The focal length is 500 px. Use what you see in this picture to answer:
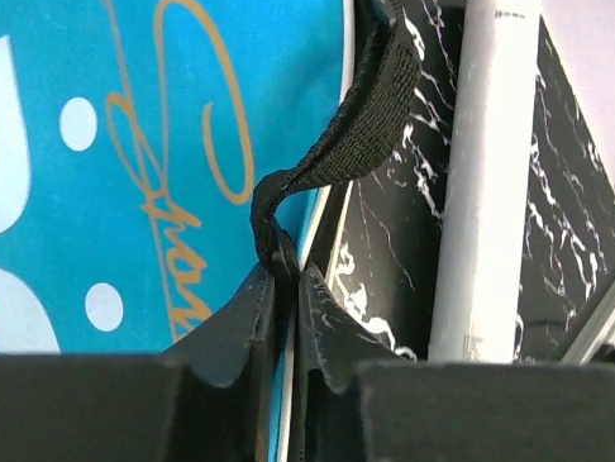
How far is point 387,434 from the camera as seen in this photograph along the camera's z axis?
3.1cm

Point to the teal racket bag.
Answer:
(138,93)

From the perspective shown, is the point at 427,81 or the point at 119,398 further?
the point at 427,81

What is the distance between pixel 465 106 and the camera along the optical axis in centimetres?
43.4

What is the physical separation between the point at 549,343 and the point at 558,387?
22.17 inches

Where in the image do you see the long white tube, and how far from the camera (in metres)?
[486, 168], 0.412 metres

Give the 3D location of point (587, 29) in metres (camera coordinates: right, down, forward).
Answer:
(0.333, -0.240, 0.583)

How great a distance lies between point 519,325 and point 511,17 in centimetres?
29.5

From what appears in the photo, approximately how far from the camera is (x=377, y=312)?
40.4cm

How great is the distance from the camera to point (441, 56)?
46.0 centimetres

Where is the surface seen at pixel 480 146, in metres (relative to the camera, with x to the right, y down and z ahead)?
(0.145, -0.072, 0.417)

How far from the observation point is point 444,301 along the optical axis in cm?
41.1

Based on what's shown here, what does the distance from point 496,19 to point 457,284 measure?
9.23 inches

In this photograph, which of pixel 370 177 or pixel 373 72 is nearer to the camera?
pixel 373 72

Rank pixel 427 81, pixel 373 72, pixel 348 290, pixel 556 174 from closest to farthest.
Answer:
pixel 373 72 < pixel 348 290 < pixel 427 81 < pixel 556 174

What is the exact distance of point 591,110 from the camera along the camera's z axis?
603 millimetres

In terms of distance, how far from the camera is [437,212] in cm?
44.7

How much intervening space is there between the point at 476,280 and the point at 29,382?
399 millimetres

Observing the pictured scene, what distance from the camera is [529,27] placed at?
1.406 ft
